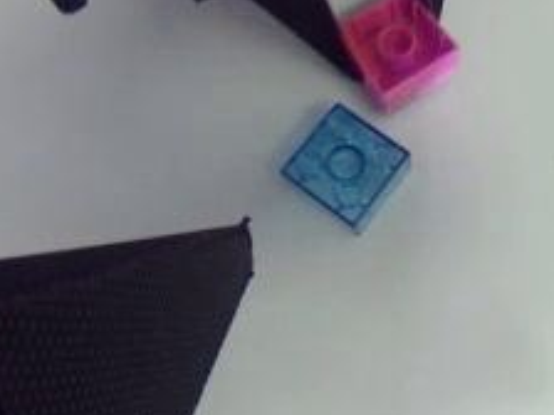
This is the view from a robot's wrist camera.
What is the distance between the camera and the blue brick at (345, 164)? Approximately 18.4 centimetres
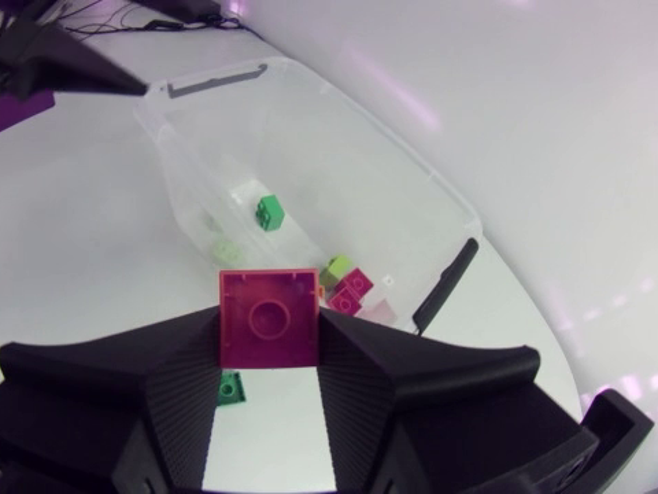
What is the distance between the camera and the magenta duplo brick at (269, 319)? Approximately 9.7 centimetres
